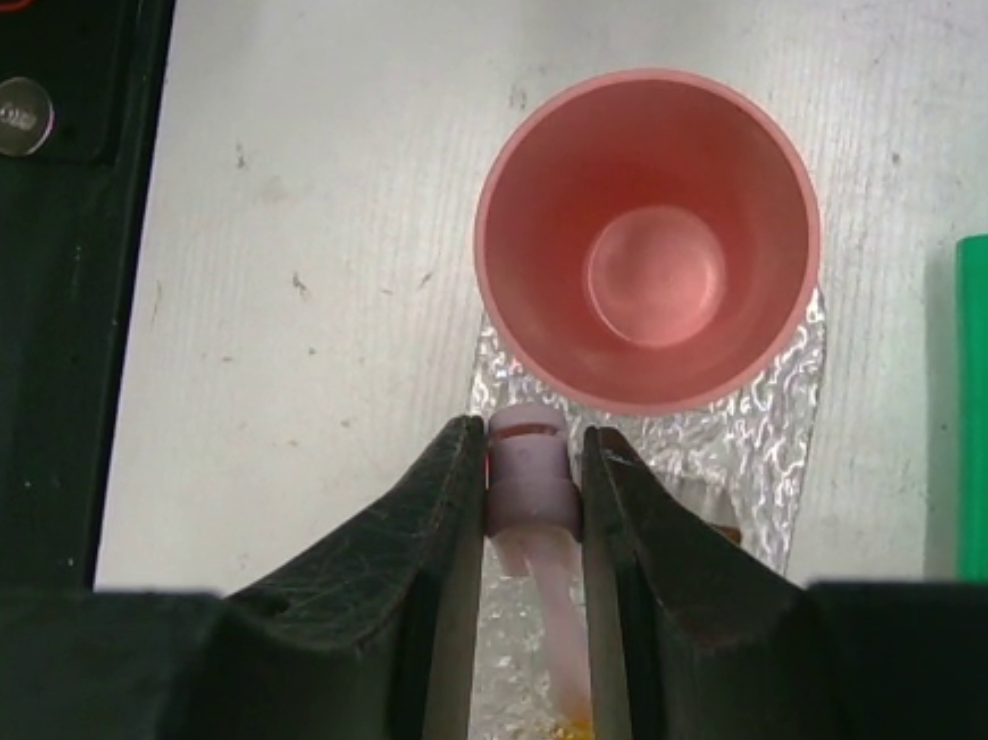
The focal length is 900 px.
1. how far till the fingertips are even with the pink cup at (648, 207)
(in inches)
5.8 inches
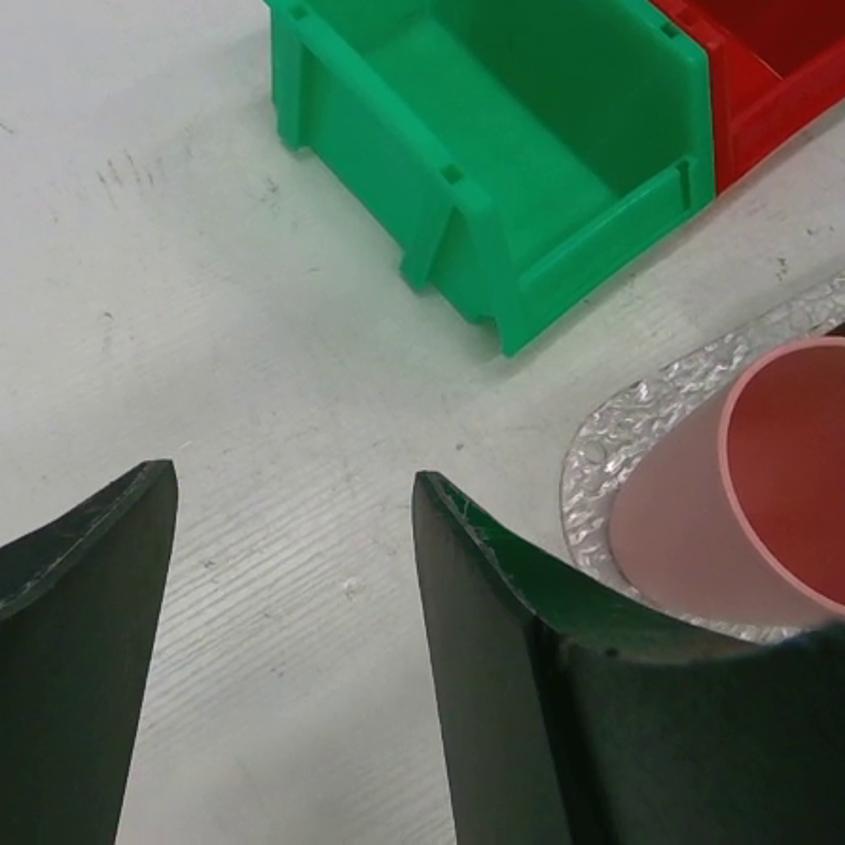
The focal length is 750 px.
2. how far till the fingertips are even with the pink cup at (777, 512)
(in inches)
2.4 inches
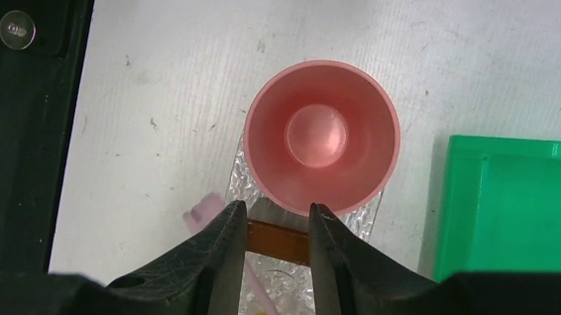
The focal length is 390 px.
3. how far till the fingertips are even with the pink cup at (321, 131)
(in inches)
5.1 inches
